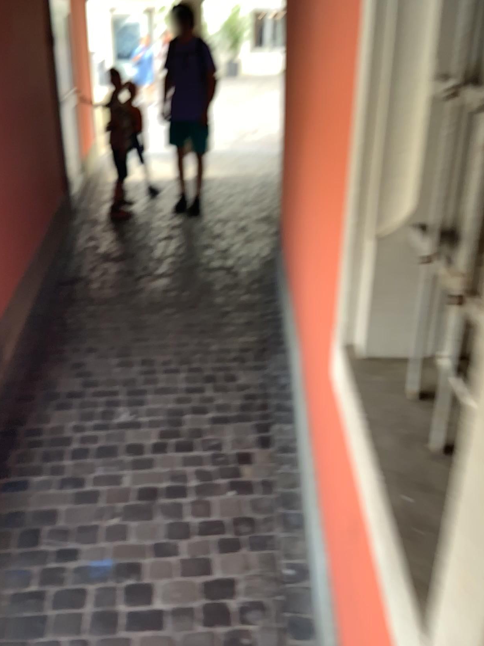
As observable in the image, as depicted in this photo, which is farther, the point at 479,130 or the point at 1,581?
the point at 1,581

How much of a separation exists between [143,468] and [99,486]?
0.60 feet

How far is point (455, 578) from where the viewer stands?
0.62 m

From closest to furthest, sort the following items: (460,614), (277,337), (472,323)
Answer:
(460,614) < (472,323) < (277,337)

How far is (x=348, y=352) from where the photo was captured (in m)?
1.34

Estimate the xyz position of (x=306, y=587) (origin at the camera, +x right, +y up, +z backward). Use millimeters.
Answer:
(189, -769, -1870)

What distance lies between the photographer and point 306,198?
2.71 m

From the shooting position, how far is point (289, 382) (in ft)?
9.91

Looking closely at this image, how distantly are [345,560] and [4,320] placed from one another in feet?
7.82

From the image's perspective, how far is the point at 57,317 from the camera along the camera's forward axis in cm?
369

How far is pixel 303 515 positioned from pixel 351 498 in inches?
33.8

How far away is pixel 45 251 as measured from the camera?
15.1 feet

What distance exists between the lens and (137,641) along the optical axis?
1.72 metres

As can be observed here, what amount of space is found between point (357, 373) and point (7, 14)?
10.9 feet

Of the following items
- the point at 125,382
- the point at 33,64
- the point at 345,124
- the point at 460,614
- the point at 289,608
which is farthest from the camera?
the point at 33,64

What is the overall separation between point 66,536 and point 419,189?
1574 mm

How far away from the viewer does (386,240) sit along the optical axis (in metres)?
1.26

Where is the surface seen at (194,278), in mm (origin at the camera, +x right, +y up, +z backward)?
(-325, 301, -4336)

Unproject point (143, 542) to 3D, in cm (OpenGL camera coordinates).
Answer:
(-32, -70, -205)

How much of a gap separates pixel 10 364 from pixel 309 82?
1912 millimetres

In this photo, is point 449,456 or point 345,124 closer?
point 449,456

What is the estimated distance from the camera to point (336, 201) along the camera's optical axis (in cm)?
167

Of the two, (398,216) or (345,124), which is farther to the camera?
(345,124)
